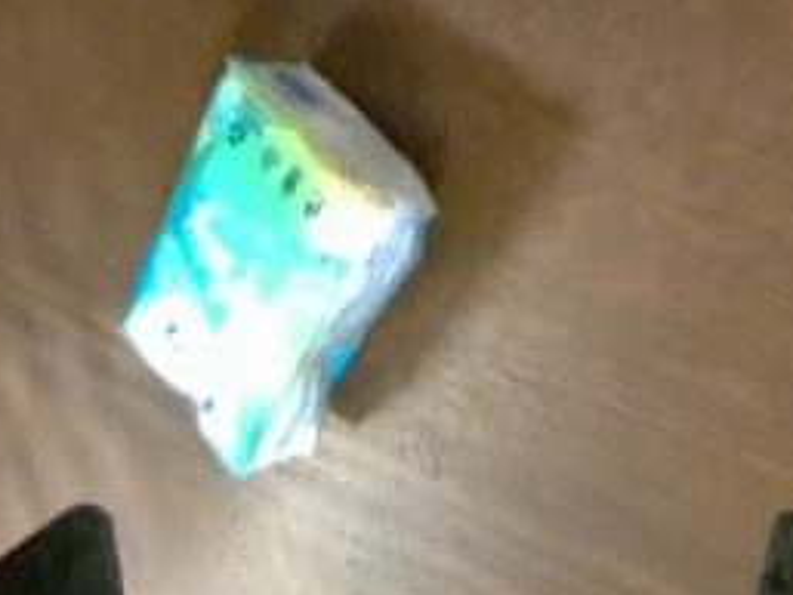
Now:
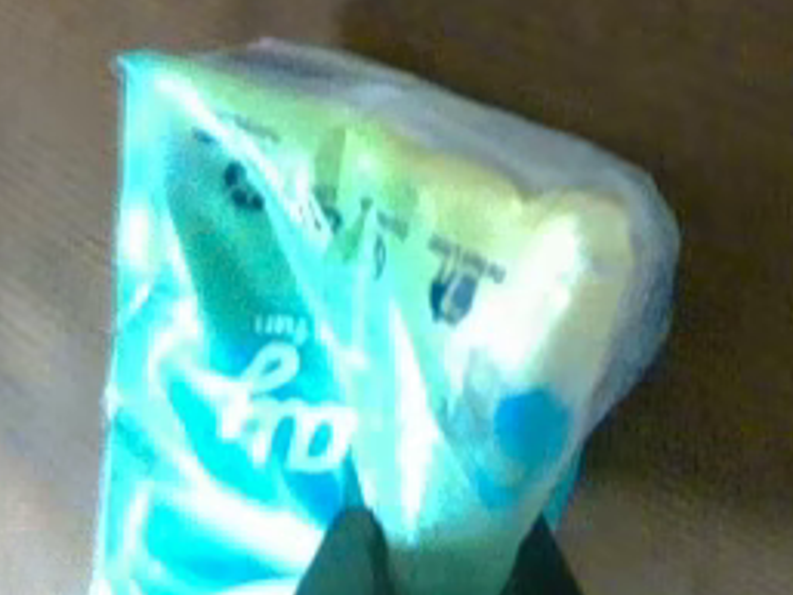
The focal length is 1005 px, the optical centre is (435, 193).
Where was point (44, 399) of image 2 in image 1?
[131, 375]
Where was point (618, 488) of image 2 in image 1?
[439, 354]
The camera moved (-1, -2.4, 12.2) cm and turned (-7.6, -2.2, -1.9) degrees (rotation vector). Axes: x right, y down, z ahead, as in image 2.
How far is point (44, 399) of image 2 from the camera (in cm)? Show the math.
In image 1: (131, 375)
Lens distortion: small
With the camera's turn undone = (131, 375) rotated by (7.6, 2.2, 1.9) degrees = (173, 229)
Disparity in y = 229 - 399 = -170 px
Pixels from centre = 229 - 193 = 36 px
Depth = (focal length * move down - pixels from centre * move ahead) / disparity = (1005 * (-2.4) - 36 * 12.2) / (-170) = (-2412 - 439.2) / (-170) = -2851.2 / (-170) = 16.8 cm
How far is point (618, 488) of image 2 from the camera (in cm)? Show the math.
In image 1: (439, 354)
Lens distortion: small
With the camera's turn undone = (439, 354) rotated by (7.6, 2.2, 1.9) degrees = (474, 220)
Disparity in y = 220 - 488 = -268 px
Pixels from centre = 220 - 193 = 27 px
Depth = (focal length * move down - pixels from centre * move ahead) / disparity = (1005 * (-2.4) - 27 * 12.2) / (-268) = (-2412 - 329.4) / (-268) = -2741.4 / (-268) = 10.2 cm
